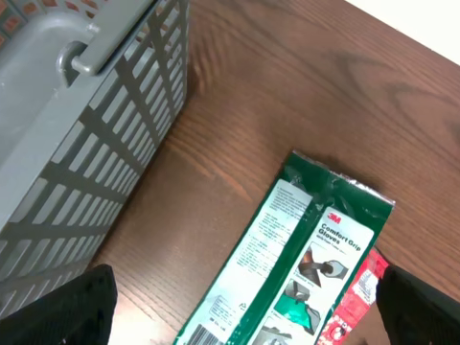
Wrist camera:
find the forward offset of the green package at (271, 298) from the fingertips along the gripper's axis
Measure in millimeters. About 182mm along the axis.
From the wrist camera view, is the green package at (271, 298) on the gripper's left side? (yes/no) No.
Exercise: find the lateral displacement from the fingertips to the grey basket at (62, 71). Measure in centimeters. It's 9.4cm left.
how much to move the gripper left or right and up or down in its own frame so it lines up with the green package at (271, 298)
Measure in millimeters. Shift 31mm right and 210mm down.
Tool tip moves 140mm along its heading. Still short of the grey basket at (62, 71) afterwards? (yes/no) No.
